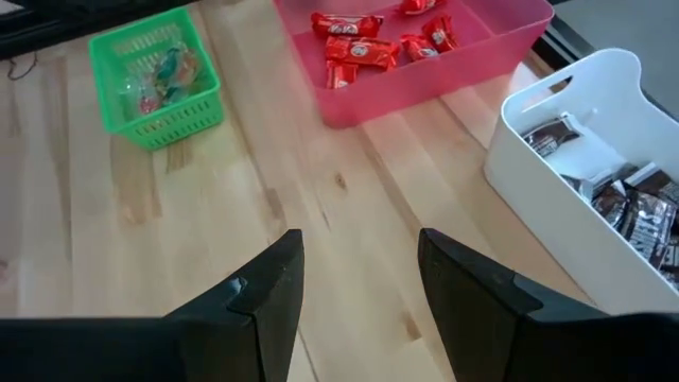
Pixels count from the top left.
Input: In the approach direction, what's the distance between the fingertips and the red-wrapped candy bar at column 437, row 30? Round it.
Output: 14 in
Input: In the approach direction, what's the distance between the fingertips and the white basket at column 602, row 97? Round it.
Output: 9 in
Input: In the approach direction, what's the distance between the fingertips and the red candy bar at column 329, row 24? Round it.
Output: 14 in
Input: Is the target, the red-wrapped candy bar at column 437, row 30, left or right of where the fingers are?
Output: right
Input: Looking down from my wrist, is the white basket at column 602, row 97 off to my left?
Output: no
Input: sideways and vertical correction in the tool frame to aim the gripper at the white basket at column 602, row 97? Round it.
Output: right 9 in, up 1 in
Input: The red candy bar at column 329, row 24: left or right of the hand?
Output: left
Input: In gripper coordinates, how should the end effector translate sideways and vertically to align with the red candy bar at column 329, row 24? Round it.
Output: left 1 in, up 4 in
